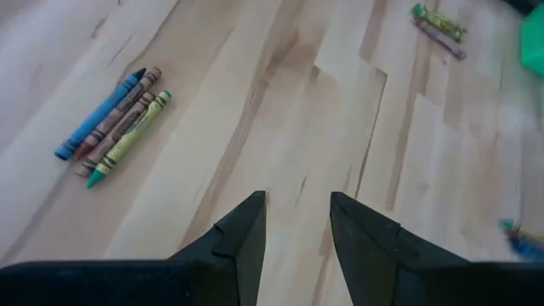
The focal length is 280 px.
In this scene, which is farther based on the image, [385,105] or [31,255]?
[385,105]

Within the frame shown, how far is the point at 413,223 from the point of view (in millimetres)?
277

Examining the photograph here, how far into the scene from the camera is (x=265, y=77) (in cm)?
26.7

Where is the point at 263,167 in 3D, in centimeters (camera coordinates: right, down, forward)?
(-1.0, 1.0, 24.1)

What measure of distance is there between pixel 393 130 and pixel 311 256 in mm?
165

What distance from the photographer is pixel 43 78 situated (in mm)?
202

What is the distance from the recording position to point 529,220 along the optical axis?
335mm

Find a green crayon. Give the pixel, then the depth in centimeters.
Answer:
(133, 134), 20.8 centimeters

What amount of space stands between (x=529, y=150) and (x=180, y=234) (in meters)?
0.459

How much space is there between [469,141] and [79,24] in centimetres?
42.8

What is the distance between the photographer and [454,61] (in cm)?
37.3

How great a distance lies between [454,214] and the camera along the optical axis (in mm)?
298

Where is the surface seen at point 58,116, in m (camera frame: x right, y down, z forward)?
(-0.158, -0.029, 0.199)

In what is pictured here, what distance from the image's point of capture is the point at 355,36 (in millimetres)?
323

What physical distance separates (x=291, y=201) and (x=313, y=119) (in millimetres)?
85

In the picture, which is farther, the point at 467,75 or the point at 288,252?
the point at 467,75

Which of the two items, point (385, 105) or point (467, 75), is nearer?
point (385, 105)

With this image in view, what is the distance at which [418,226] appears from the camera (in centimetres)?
27.8
